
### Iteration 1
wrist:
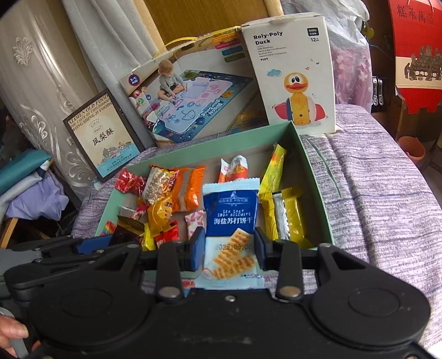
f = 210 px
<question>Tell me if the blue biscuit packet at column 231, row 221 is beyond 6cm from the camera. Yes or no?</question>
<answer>yes</answer>

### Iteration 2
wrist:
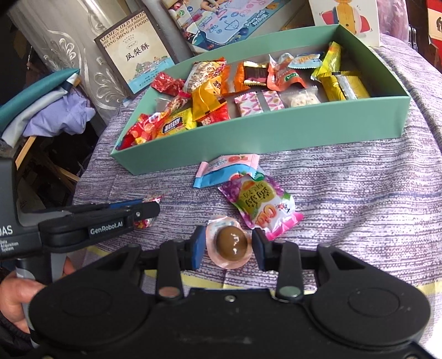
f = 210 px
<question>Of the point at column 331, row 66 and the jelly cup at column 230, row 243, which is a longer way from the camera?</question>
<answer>the point at column 331, row 66</answer>
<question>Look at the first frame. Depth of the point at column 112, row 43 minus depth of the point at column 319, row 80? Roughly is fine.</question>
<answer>around 5cm</answer>
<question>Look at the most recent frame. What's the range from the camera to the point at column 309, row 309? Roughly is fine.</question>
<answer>around 5cm</answer>
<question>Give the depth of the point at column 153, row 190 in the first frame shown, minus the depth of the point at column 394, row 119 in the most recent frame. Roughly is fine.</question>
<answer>21cm</answer>
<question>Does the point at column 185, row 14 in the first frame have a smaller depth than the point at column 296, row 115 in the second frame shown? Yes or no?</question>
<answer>no</answer>
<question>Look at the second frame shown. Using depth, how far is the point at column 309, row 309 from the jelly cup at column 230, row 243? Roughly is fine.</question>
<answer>around 9cm</answer>
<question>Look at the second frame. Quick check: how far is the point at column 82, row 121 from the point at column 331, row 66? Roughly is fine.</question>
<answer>around 48cm</answer>
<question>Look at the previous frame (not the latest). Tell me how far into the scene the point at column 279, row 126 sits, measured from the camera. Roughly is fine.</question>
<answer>around 35cm</answer>
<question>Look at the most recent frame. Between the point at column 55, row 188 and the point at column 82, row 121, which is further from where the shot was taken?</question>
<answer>the point at column 55, row 188</answer>
